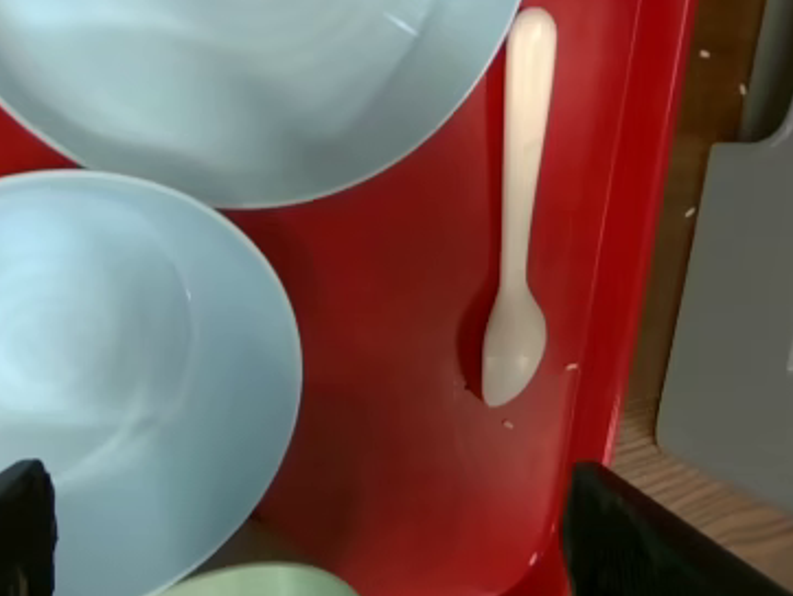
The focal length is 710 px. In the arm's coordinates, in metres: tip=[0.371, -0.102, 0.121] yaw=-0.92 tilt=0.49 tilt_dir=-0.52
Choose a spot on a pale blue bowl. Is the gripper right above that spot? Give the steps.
Pale blue bowl: at (31, 386)
Going straight down, the gripper lands at: (120, 259)
Offset right in the picture ≈ -0.026 m
Offset up in the picture ≈ -0.036 m
Picture right, in the arm's axes = (cos(yaw), sin(yaw)) = (cos(-0.92), sin(-0.92)) = (0.606, -0.796)
Picture up, in the arm's axes = (-sin(yaw), cos(yaw)) = (0.796, 0.606)
Move = offset right · picture right + offset up · picture up = -0.026 · (0.606, -0.796) + (-0.036) · (0.796, 0.606) = (-0.044, -0.001) m
Goal = tip + move = (0.371, -0.102) + (-0.044, -0.001) = (0.327, -0.103) m
Distance to move = √((-0.044)² + (-0.001)²) = 0.044 m
Lined up (within 0.02 m)? 0.044 ≥ 0.02, so no
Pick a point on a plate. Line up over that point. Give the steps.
Plate: at (207, 3)
Going straight down, the gripper lands at: (120, 259)
Offset right in the picture ≈ 0.030 m
Offset up in the picture ≈ 0.070 m
Picture right, in the arm's axes = (cos(yaw), sin(yaw)) = (cos(-0.92), sin(-0.92)) = (0.606, -0.796)
Picture up, in the arm's axes = (-sin(yaw), cos(yaw)) = (0.796, 0.606)
Move = offset right · picture right + offset up · picture up = 0.030 · (0.606, -0.796) + 0.070 · (0.796, 0.606) = (0.074, 0.019) m
Goal = tip + move = (0.371, -0.102) + (0.074, 0.019) = (0.445, -0.083) m
Distance to move = √(0.074² + 0.019²) = 0.076 m
Lined up before the move (within 0.02 m)? 0.076 ≥ 0.02, so no
